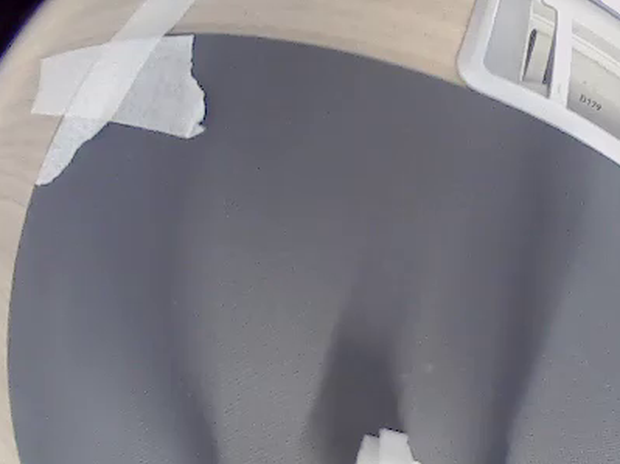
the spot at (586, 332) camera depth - 8 cm
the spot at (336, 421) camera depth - 8 cm
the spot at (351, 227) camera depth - 9 cm
